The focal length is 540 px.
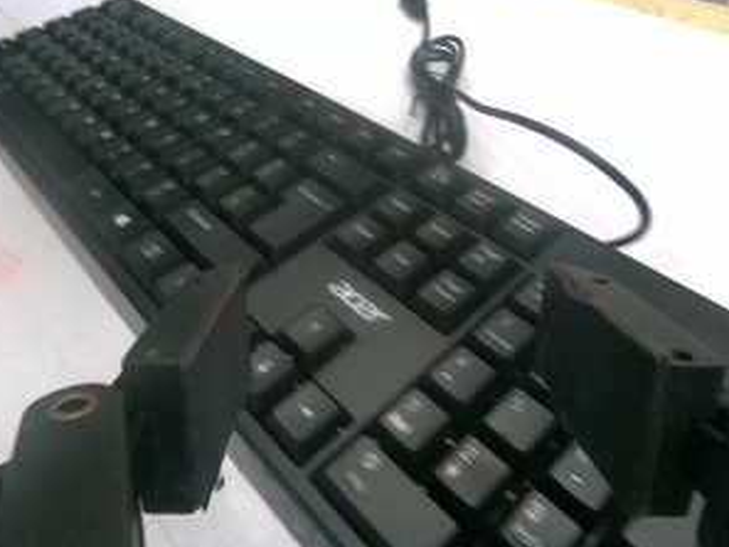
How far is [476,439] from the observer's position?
0.135m

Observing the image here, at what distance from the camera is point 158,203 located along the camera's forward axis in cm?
20.3

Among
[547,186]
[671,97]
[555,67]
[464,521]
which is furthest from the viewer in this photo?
[555,67]

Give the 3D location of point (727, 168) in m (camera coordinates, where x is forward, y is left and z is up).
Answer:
(0.238, -0.159, 0.046)

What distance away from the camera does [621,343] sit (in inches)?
3.07

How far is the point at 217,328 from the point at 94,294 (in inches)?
5.64

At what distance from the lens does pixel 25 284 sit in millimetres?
205

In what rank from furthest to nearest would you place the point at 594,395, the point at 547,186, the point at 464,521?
the point at 547,186 > the point at 464,521 > the point at 594,395

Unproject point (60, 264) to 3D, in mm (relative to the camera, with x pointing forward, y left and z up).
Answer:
(212, 123, 3)

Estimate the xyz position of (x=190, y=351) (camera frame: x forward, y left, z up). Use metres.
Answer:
(0.071, 0.023, -0.010)

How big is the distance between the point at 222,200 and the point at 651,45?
0.275 metres

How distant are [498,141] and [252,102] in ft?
0.387

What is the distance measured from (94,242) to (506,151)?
18.2 cm

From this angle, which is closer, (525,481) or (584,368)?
(584,368)

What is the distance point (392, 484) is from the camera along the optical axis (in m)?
0.130

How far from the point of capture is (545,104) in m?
0.279

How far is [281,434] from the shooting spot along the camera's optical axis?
0.464ft

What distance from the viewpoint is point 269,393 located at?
149mm

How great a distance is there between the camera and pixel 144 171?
8.60 inches

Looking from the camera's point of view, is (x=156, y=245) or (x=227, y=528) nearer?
(x=227, y=528)

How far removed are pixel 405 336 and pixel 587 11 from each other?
306 mm

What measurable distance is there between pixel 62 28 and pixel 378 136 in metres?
0.241

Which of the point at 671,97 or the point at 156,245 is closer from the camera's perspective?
the point at 156,245
